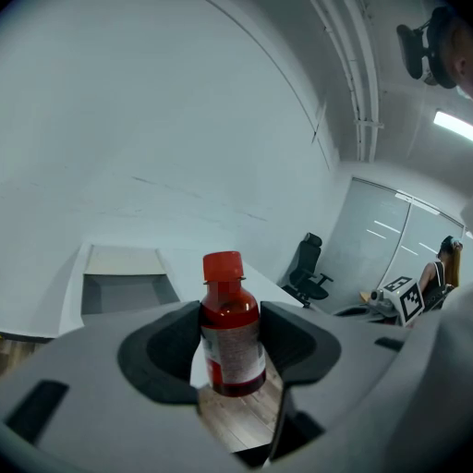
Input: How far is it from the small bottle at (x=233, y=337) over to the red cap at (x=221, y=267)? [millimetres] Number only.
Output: 45
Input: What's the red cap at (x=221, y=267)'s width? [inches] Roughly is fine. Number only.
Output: 1
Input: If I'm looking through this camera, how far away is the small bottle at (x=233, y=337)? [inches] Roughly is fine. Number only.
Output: 3
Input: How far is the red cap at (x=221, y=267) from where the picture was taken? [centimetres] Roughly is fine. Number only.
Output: 9
